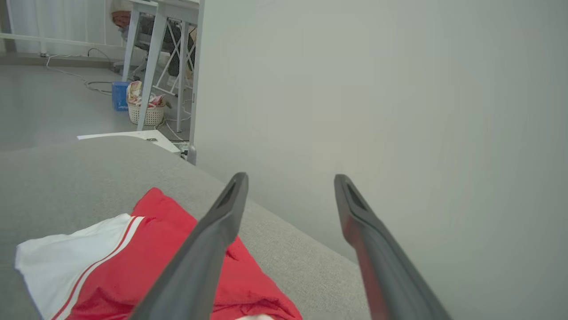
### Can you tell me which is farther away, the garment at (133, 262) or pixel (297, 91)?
Pixel (297, 91)

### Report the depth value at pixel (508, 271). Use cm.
41.3 cm

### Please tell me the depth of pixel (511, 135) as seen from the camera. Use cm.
36.8 cm

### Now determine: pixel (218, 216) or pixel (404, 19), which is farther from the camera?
Pixel (404, 19)

